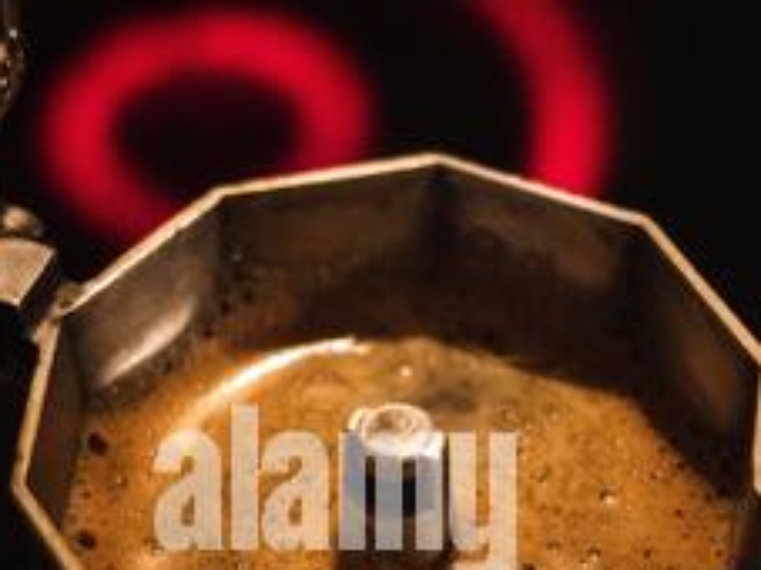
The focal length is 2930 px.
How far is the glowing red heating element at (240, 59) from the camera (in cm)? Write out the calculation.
Opposite edges: (46, 173), (353, 63)
Physical size ≈ 5.5 cm
Apparent size = √((353 − 46)² + (173 − 63)²) = 326 px
Depth = focal length × physical size ÷ apparent size = 2930 × 5.5 ÷ 326 = 49.4 cm
